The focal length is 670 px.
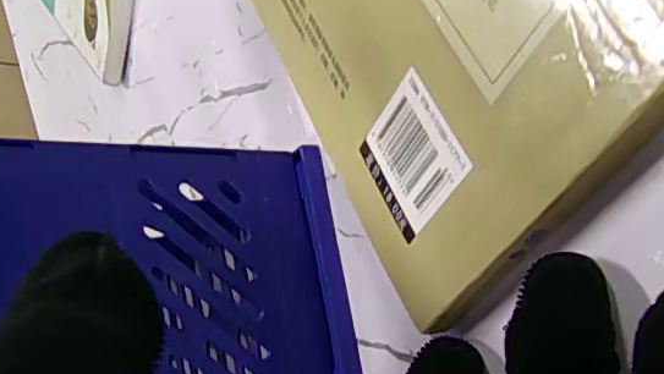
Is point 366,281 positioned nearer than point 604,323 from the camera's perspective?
No

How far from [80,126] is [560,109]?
35.4cm

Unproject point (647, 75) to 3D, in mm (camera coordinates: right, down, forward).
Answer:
(52, -18, 111)

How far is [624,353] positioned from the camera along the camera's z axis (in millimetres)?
117

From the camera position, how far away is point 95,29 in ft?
1.16

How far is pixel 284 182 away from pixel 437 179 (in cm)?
6.4

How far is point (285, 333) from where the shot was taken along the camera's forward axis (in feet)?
0.60

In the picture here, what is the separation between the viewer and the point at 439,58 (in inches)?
5.90

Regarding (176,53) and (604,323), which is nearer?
(604,323)

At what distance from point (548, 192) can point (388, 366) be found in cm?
7.4

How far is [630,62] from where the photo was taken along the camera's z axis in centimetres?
11.3

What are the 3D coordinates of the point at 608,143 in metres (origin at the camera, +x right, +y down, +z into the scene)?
(0.048, -0.007, 0.116)

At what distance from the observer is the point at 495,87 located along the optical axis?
0.448 ft

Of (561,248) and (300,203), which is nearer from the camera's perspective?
(561,248)

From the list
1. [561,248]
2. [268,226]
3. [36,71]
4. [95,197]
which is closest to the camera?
[561,248]

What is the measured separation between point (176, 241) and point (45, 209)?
0.103 ft

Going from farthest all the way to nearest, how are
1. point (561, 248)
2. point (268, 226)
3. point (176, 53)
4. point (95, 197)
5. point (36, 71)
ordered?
point (36, 71), point (176, 53), point (268, 226), point (95, 197), point (561, 248)

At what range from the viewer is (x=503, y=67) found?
136mm

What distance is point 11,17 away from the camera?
571mm

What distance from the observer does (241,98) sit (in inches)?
9.70

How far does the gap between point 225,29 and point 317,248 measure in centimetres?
10.0

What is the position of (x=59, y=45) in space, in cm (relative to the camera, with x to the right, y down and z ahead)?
(-16.9, -8.5, 45.2)

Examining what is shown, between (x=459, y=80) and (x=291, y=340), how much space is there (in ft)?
0.28
